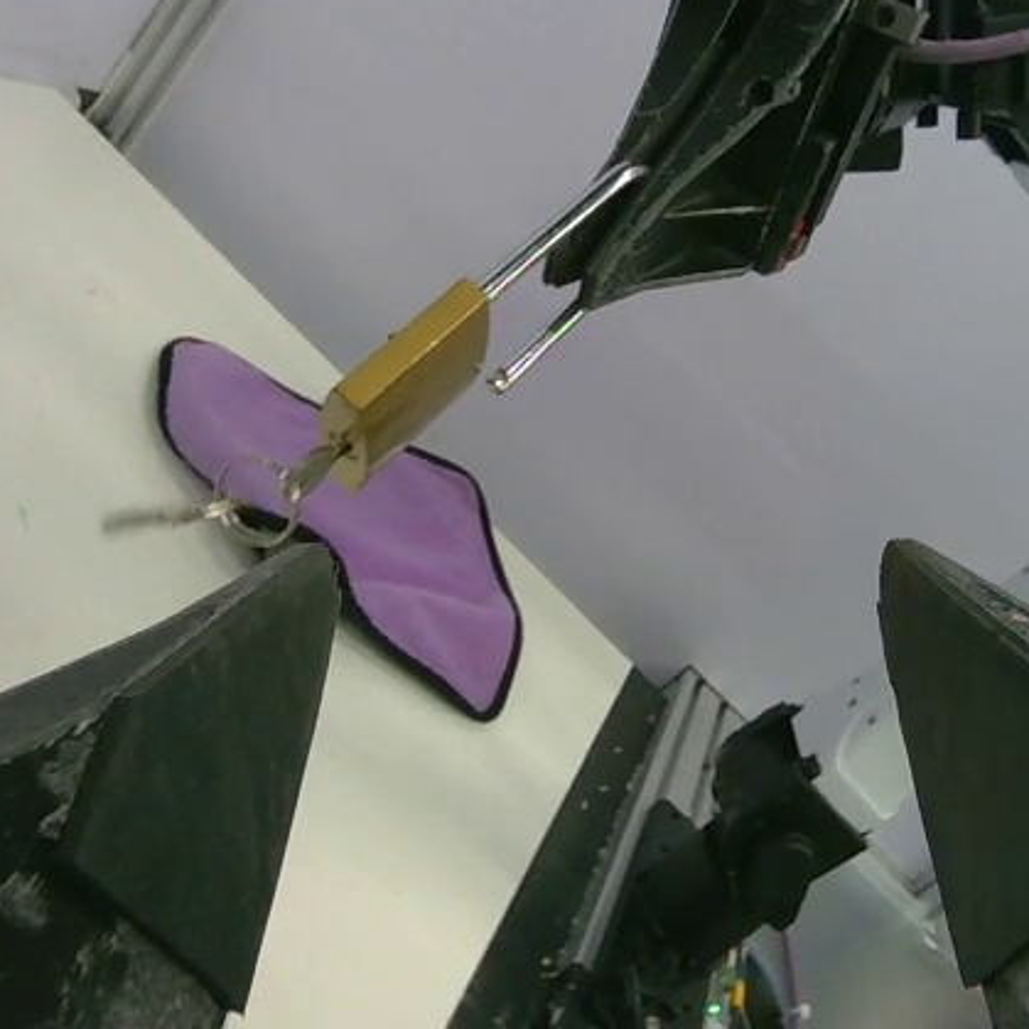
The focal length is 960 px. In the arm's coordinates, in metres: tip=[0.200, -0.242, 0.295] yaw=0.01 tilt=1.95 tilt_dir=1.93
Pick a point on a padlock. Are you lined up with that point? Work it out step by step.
Padlock: at (413, 374)
Going straight down, the gripper lands: below the image
Offset right in the image: about -0.037 m
Offset up in the image: about 0.084 m
Image right, in the arm's axes = (cos(yaw), sin(yaw)) = (cos(0.01), sin(0.01)) = (1.000, 0.010)
Image up, in the arm's axes = (-sin(yaw), cos(yaw)) = (-0.010, 1.000)
Move = offset right * image right + offset up * image up = -0.037 * (1.000, 0.010) + 0.084 * (-0.010, 1.000) = (-0.038, 0.084) m
New position = tip + move = (0.200, -0.242) + (-0.038, 0.084) = (0.162, -0.158) m
Length of the move = sqrt((-0.038)^2 + 0.084^2) = 0.092 m
Lined up (within 0.02 m)? 0.092 >= 0.02, so no
